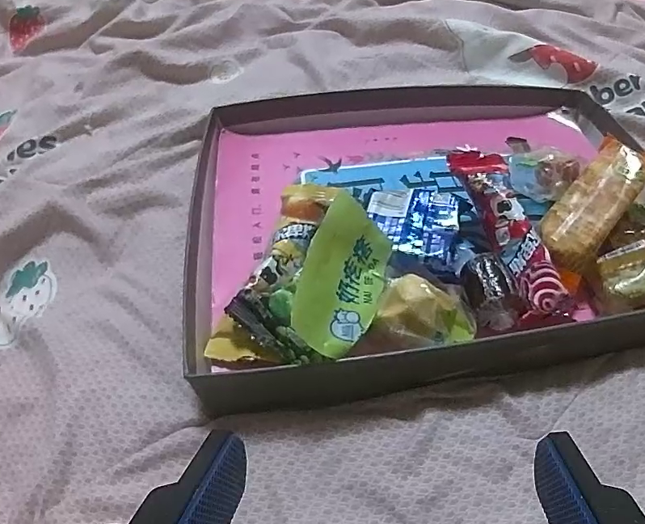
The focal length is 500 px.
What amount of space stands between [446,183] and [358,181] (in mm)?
59

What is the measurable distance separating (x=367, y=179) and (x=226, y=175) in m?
0.095

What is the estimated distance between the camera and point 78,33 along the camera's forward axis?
0.522 meters

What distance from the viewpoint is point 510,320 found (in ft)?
0.755

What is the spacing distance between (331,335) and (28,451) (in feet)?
0.537

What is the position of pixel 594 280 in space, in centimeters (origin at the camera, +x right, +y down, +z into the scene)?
(14.3, 0.8, 23.5)

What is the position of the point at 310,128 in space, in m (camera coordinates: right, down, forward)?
(-0.011, -0.101, 0.373)

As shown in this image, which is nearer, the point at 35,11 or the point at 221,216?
the point at 221,216

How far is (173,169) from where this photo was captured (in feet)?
1.142

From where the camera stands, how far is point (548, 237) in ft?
0.812

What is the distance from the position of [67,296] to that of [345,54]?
13.07 inches

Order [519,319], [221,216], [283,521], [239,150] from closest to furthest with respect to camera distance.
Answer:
1. [283,521]
2. [519,319]
3. [221,216]
4. [239,150]

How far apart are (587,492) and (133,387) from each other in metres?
0.204

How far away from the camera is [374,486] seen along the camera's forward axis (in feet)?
0.631

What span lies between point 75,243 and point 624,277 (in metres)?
0.332

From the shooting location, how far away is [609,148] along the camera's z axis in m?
0.254

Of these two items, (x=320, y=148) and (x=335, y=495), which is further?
(x=320, y=148)

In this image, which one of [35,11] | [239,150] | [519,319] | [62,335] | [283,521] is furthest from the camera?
[35,11]

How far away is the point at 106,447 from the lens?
0.203 m

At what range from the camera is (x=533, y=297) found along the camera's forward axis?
0.752 feet

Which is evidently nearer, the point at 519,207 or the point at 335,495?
the point at 335,495

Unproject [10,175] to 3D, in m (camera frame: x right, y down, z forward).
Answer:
(-0.249, -0.072, 0.336)

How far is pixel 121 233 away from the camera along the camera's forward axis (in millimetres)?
312
